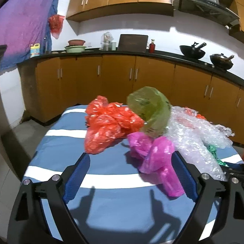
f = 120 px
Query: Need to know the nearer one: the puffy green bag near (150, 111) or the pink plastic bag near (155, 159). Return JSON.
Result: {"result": "pink plastic bag"}
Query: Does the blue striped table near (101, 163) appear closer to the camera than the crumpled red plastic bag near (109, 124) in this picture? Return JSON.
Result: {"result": true}
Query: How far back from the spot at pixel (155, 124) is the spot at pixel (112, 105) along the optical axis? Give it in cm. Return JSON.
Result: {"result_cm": 14.5}
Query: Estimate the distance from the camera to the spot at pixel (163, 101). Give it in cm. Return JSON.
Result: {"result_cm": 16.0}
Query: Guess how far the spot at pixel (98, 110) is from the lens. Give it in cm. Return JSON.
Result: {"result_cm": 28.3}
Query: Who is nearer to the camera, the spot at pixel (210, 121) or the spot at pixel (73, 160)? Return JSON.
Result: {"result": "spot at pixel (73, 160)"}
